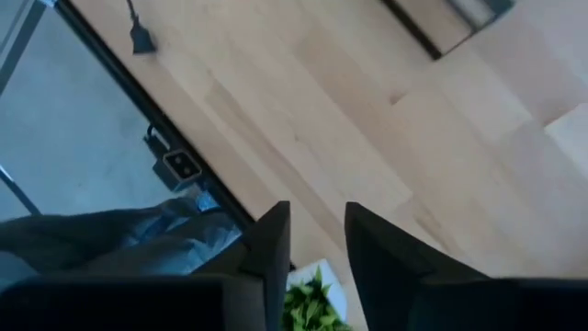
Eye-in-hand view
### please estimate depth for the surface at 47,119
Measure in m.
Approx. 1.599 meters.

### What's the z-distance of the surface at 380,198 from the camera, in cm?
Approx. 36.1 centimeters.

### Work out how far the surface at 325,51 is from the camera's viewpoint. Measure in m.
Approx. 0.343 meters.

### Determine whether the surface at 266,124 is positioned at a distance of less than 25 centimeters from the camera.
Nope.

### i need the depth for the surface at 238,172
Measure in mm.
Approx. 411 millimeters.

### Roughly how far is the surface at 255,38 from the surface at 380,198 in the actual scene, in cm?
Approx. 24.7 centimeters.

